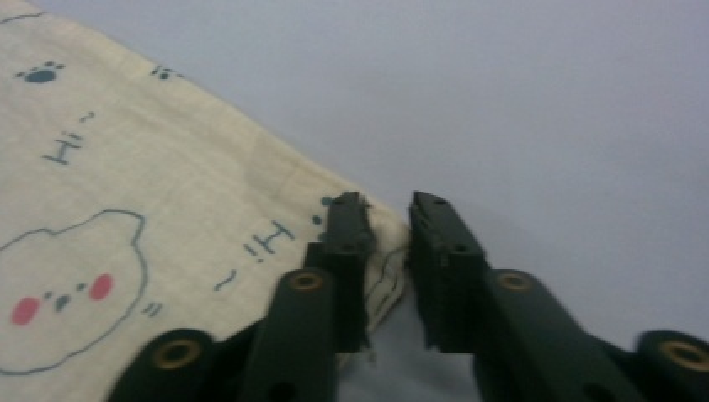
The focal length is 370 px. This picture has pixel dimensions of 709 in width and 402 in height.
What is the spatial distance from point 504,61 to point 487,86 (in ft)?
0.051

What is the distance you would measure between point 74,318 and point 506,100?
15.1 cm

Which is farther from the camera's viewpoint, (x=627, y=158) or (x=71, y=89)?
(x=71, y=89)

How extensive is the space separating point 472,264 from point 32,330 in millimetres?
104

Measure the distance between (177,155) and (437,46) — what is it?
11.0cm

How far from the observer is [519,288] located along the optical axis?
66 millimetres

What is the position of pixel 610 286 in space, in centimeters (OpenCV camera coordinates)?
(7.4, 2.5, 10.5)

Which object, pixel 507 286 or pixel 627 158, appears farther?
pixel 627 158

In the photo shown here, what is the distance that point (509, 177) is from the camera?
4.84 inches

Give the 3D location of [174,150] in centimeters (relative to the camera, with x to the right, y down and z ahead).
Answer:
(-6.0, -1.7, 12.1)

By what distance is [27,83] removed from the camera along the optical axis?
15.9 cm

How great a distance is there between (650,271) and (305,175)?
105 mm

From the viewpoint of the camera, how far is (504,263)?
0.110 metres

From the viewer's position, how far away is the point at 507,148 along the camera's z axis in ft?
0.420

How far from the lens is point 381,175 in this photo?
0.126m

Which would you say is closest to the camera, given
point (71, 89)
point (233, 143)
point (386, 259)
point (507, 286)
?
point (507, 286)

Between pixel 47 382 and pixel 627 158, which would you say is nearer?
pixel 47 382

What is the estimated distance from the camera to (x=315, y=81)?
0.148 m

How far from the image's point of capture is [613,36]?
15.0 centimetres

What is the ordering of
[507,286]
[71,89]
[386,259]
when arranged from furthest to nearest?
1. [71,89]
2. [386,259]
3. [507,286]

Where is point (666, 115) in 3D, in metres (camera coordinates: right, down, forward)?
(0.112, -0.031, 0.131)

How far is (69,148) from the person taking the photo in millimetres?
140

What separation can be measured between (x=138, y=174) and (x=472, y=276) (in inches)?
4.12
